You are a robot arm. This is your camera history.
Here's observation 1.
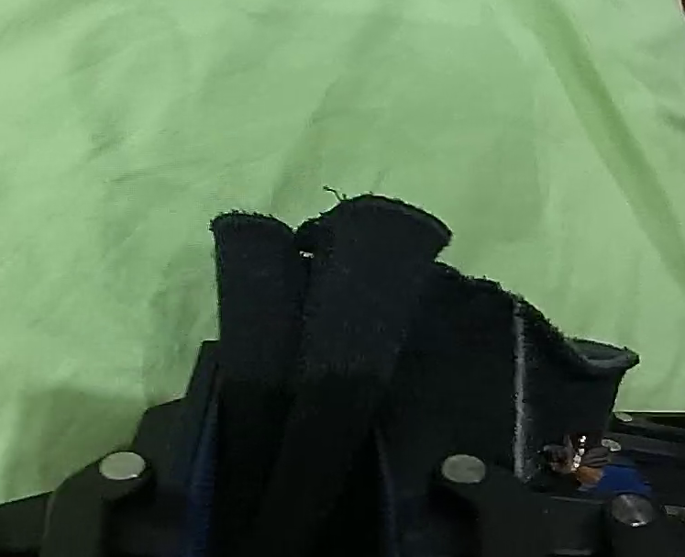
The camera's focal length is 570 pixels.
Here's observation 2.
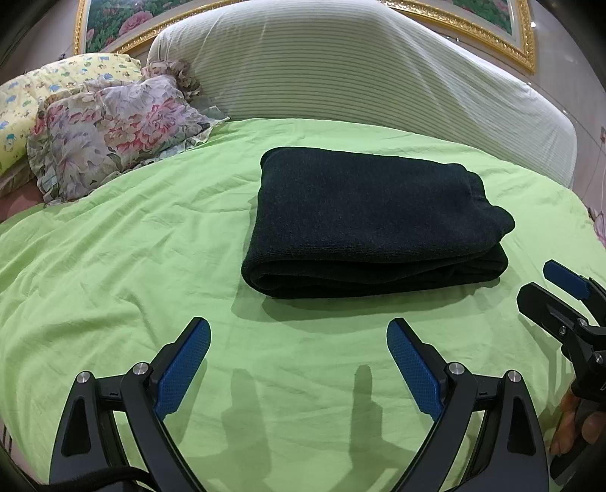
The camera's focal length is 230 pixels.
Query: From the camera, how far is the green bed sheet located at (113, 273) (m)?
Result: 0.170
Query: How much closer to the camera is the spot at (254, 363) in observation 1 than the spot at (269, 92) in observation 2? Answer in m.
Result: 0.355
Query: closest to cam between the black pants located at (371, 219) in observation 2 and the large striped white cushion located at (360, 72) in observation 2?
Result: black pants
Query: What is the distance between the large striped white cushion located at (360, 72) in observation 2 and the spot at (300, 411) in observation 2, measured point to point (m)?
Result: 0.565
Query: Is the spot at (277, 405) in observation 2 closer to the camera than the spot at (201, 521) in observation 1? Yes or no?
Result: No.
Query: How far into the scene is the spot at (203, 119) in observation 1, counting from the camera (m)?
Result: 0.141
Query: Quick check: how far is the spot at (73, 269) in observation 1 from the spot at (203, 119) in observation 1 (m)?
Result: 0.051
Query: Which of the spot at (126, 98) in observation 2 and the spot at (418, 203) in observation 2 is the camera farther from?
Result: spot at (126, 98) in observation 2
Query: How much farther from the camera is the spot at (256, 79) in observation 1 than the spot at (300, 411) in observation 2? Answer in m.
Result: 0.038
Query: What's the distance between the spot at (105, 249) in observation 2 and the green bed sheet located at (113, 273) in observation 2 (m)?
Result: 0.047
